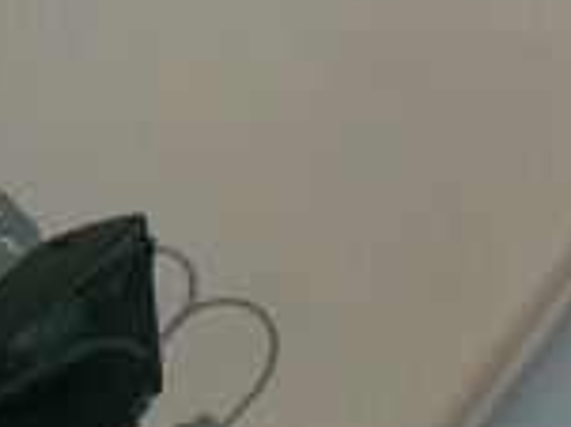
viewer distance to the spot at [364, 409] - 157 millimeters
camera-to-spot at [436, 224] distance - 175 millimeters
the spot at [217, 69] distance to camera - 207 millimeters
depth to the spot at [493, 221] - 173 millimeters
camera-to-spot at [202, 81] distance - 206 millimeters
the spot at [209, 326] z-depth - 171 millimeters
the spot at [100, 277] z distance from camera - 86 millimeters
